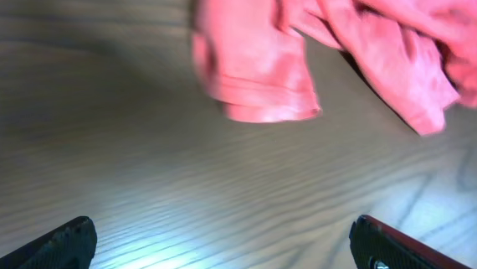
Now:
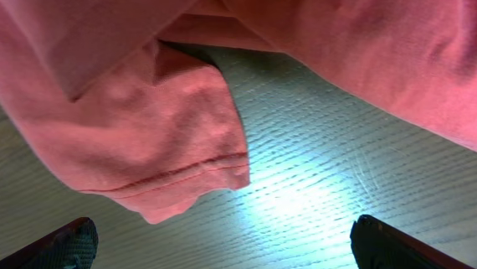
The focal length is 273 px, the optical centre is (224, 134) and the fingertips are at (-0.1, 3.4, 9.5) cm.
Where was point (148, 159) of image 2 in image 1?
[266, 72]
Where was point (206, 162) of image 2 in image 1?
[290, 90]
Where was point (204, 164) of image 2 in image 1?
[289, 91]
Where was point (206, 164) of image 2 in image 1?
[290, 91]
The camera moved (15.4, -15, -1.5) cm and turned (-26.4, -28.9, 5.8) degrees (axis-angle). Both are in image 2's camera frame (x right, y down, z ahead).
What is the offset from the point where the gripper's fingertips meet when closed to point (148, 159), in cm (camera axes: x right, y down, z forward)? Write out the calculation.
In image 1: (266, 72)
Lens distortion: small
Without the rotation = (266, 72) rotated by (26.4, 28.9, -5.8) degrees = (462, -157)
Disparity in y = -157 - 159 = -316 px
Pixels from centre = -157 - 134 = -291 px
Depth = (focal length * move down - pixels from centre * move ahead) / disparity = (273 * (-15) - (-291) * (-1.5)) / (-316) = (-4095 - 436.5) / (-316) = -4531.5 / (-316) = 14.3 cm
Right of the camera = (x - centre x) * depth / focal length = (148 - 224) * 14.3 / 273 = -4.0 cm
Down from the camera = (y - centre y) * depth / focal length = (159 - 134) * 14.3 / 273 = 1.3 cm
Offset = (right, down, depth) - fingertips = (-4.0, 1.3, 14.3) - (-0.1, 3.4, 9.5) = (-3.9, -2.1, 4.8) cm
Would the fingertips close on that exact spot? no
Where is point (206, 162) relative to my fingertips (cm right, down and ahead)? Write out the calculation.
In image 1: (290, 90)
Lens distortion: small
Without the rotation = (290, 90) rotated by (26.4, 28.9, -5.8) degrees = (510, -137)
Disparity in x = 510 - 206 = 304 px
Pixels from centre = 510 - 224 = 286 px
Depth = (focal length * move right - pixels from centre * move ahead) / disparity = (273 * 15.4 - 286 * (-1.5)) / 304 = (4204.2 - (-429)) / 304 = 4633.2 / 304 = 15.2 cm
Right of the camera = (x - centre x) * depth / focal length = (206 - 224) * 15.2 / 273 = -1.0 cm
Down from the camera = (y - centre y) * depth / focal length = (162 - 134) * 15.2 / 273 = 1.6 cm
Offset = (right, down, depth) - fingertips = (-1.0, 1.6, 15.2) - (-0.1, 3.4, 9.5) = (-0.9, -1.8, 5.7) cm
Would the fingertips close on that exact spot? no
